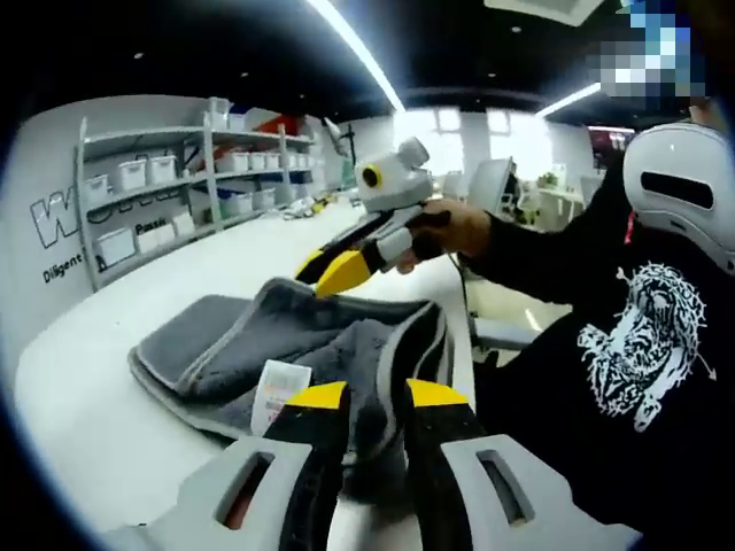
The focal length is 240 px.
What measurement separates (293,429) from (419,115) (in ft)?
20.545

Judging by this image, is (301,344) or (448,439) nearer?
(448,439)

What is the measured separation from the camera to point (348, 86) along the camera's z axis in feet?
12.223

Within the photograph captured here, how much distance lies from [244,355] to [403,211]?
0.212 m

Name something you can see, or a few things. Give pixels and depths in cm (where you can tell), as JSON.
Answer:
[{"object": "towel", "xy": [310, 350], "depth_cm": 18.7}, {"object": "white table", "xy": [103, 379]}, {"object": "lighter piped hem", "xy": [396, 344]}, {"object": "white care label", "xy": [279, 394], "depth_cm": 13.0}]

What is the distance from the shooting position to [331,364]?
17.1 centimetres

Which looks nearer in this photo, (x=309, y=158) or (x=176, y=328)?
(x=176, y=328)

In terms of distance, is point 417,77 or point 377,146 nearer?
point 417,77

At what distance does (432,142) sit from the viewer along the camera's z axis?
503.5 centimetres

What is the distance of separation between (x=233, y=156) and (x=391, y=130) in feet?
13.394

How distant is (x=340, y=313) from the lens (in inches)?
8.65

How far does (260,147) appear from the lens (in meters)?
3.333

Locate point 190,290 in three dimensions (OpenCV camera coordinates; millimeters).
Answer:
(-379, 34, 403)

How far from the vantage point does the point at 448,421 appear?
2.86 inches

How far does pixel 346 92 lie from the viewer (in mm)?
3985

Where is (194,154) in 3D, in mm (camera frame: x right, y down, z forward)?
(-2257, -1530, 2195)

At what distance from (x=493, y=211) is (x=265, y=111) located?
179.36 inches

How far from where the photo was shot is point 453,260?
423mm
